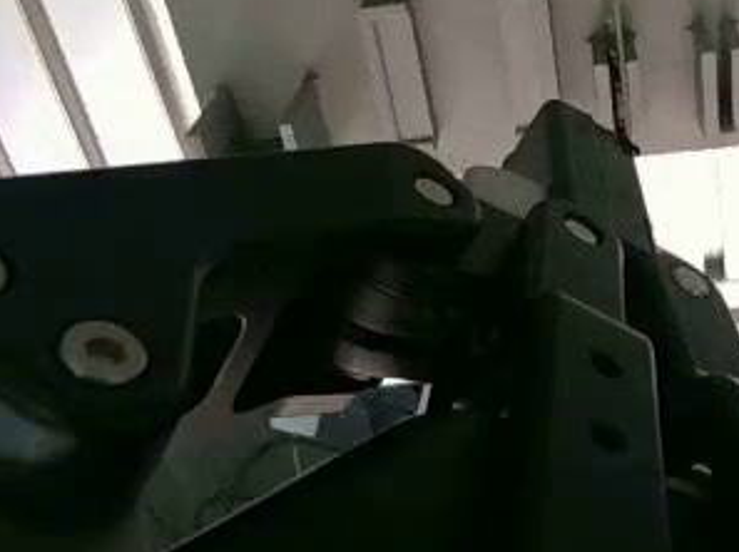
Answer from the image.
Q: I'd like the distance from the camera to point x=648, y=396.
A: Approx. 3.6 in.
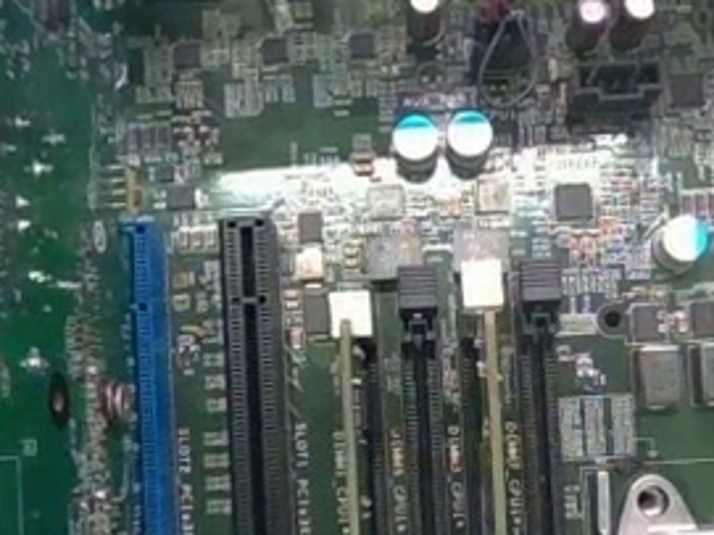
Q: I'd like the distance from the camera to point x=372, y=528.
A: Approx. 7.0 in.
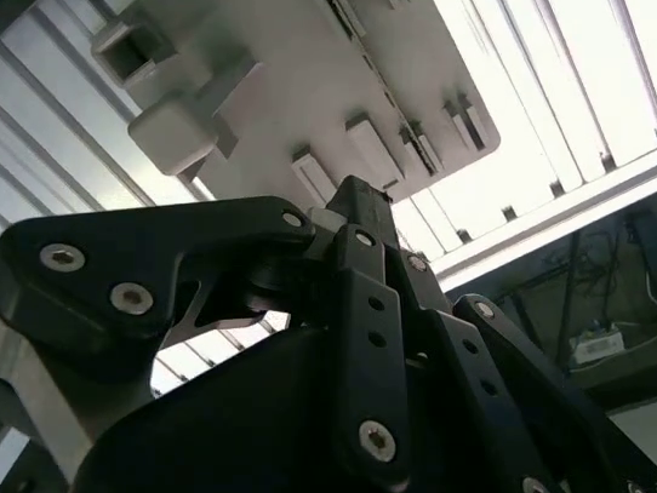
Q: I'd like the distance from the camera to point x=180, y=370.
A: Approx. 19.4 in.
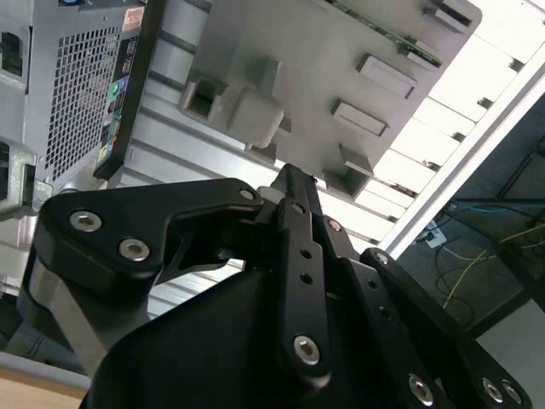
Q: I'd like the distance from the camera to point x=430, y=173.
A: Approx. 14.9 in.
